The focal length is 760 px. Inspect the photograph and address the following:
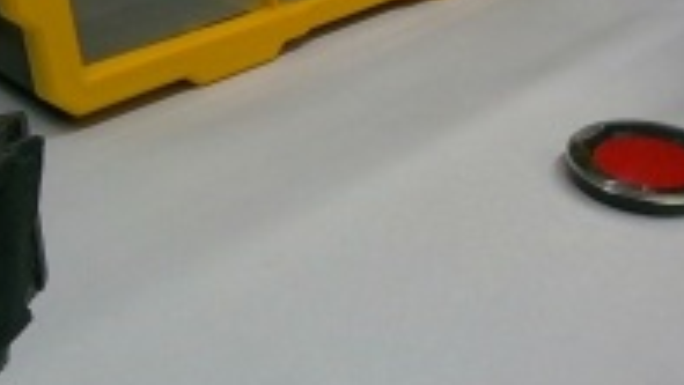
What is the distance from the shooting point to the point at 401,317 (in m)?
0.232

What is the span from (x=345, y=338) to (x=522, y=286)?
0.198ft

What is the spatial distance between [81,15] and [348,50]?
0.149 metres

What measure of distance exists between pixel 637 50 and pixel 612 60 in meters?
0.022

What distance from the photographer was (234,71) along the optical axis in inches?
15.46

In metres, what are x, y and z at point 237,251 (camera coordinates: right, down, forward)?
(-0.036, 0.020, 0.263)

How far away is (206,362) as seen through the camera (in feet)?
0.719

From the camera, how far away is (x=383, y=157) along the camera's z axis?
1.037 feet

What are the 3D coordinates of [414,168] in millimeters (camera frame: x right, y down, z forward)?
(30, -10, 308)

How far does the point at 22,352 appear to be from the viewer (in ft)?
0.737

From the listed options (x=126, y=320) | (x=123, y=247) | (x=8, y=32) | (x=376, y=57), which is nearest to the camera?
(x=126, y=320)

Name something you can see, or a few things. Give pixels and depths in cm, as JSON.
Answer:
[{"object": "red disc", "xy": [651, 164], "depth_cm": 28.9}]

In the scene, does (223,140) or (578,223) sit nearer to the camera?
(578,223)

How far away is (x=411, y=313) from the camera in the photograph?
233 mm

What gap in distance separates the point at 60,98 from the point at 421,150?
0.527 feet

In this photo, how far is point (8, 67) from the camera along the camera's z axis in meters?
0.349

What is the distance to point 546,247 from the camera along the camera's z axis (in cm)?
25.9

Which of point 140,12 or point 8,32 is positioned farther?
point 140,12
